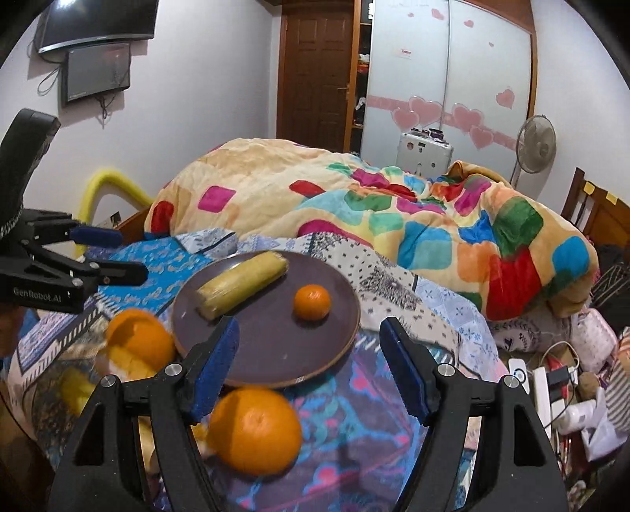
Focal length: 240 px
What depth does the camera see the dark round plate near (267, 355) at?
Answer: 8.1 inches
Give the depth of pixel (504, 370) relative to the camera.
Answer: 12.7 inches
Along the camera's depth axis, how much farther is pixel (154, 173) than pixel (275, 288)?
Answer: 37.3 inches
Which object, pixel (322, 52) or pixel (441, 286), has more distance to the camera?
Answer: pixel (322, 52)
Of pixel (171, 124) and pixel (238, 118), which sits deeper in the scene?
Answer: pixel (238, 118)
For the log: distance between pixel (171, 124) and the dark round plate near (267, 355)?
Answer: 64.8 inches
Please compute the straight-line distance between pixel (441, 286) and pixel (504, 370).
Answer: 9.0 inches
